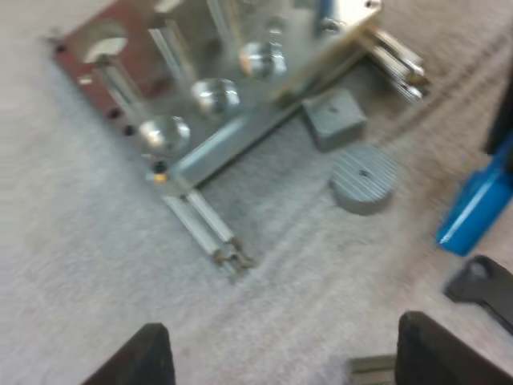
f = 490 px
Input: Suppose the grey square block at pixel (337, 120) is centered in the frame; which way should the camera turn to center the dark bracket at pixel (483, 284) instead, left or right?
Output: right
Input: Suppose the dark bracket is dragged straight away from the round grey disc. Which way does it move in the camera's view, left or right?
Output: right
Input: Relative to the round grey disc, is steering to the left a move toward or away from it?
Output: away from
Input: In a coordinate system for this image where y increases upward, would the dark bracket get a lower y value than the round grey disc?
Output: yes
